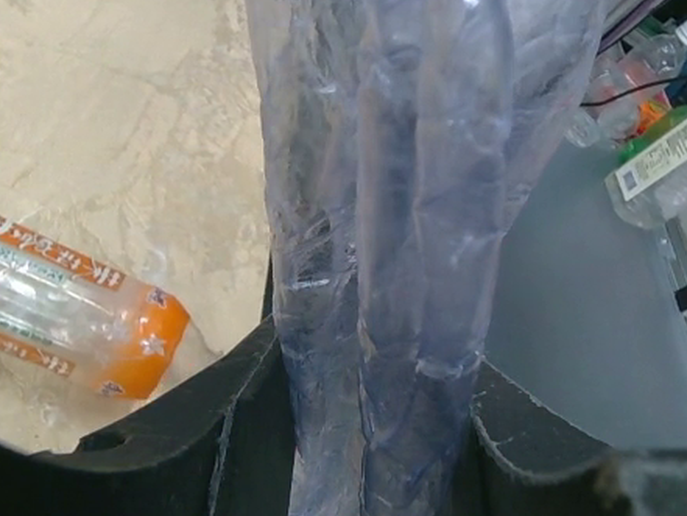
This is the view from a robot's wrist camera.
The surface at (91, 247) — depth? Its depth is about 408 mm.
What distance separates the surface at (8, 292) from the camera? Roughly 315 mm from the viewpoint.
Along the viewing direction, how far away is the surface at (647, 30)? The camera is 725 mm from the surface at (647, 30).
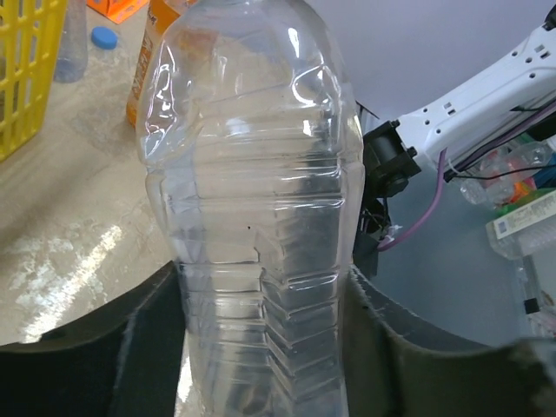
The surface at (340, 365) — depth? Its depth is about 114 mm.
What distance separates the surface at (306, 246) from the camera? Roughly 116 mm from the viewpoint.
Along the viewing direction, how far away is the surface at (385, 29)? The camera is 627 mm from the surface at (385, 29).
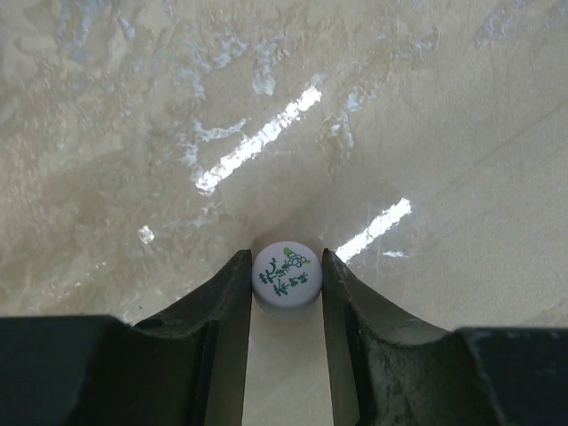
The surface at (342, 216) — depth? Its depth is about 155 mm.
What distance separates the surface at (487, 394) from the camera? Roughly 32 mm from the viewpoint.
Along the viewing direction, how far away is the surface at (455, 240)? The camera is 158 mm from the surface at (455, 240).
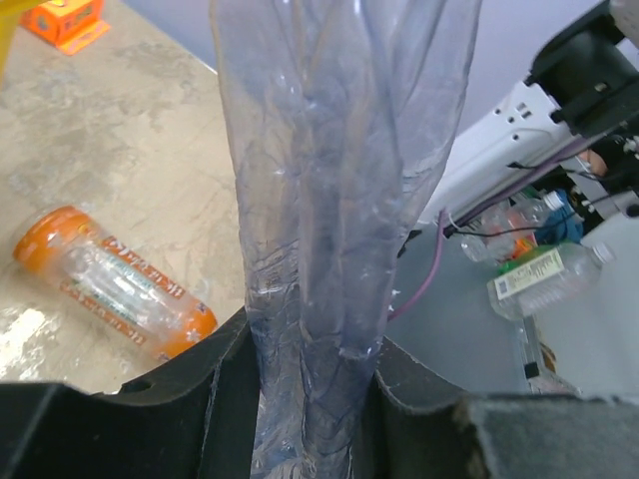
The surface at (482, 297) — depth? Its depth is about 806 mm.
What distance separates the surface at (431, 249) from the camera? Roughly 775 mm from the viewpoint.
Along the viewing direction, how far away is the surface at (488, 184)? The camera is 776 mm from the surface at (488, 184).
